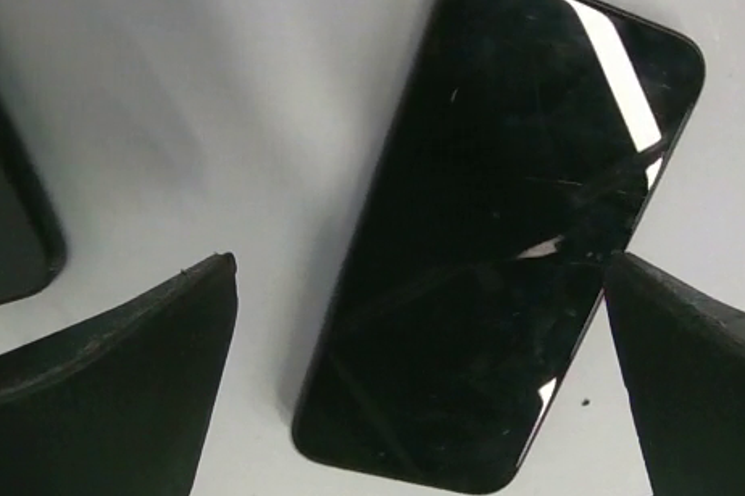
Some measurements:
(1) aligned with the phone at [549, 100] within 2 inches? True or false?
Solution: True.
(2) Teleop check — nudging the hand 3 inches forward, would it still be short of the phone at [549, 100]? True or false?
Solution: False.
